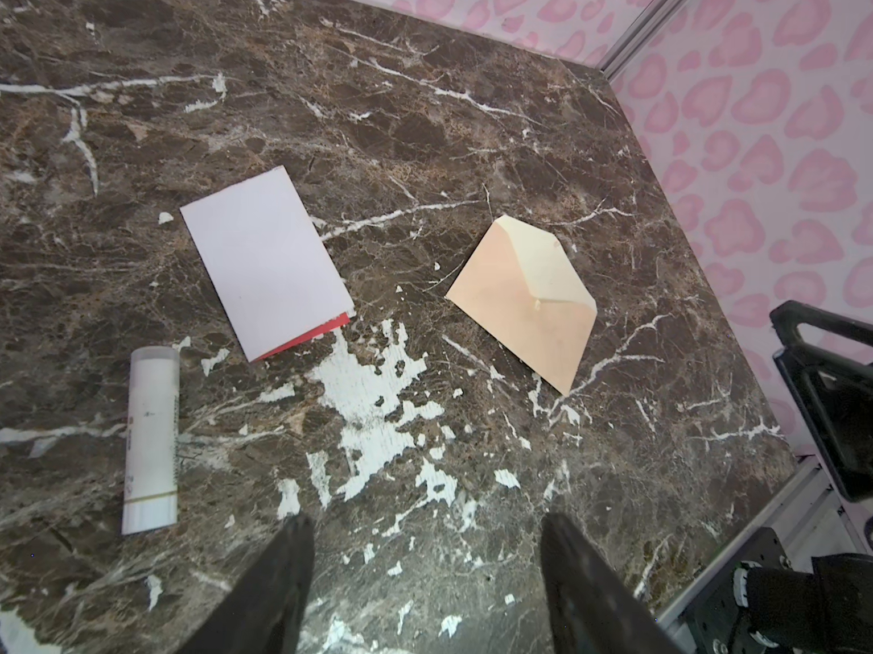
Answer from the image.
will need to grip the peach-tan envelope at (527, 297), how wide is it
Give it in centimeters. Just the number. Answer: 15.9
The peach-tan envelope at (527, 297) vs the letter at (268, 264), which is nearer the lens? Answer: letter
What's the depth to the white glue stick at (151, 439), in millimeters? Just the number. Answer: 218
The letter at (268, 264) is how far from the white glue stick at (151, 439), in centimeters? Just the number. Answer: 13.2
